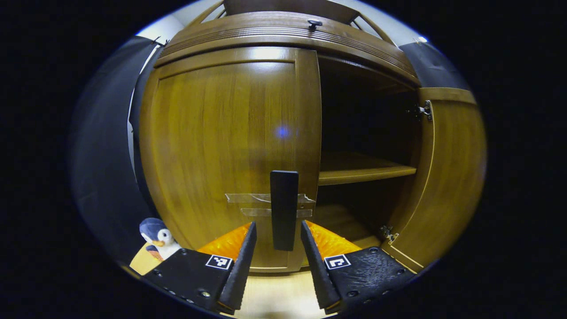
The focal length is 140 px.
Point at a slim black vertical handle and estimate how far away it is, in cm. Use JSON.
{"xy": [284, 180], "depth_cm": 14.5}
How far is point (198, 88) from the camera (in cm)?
13.1
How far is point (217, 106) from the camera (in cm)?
14.4
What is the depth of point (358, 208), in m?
0.462
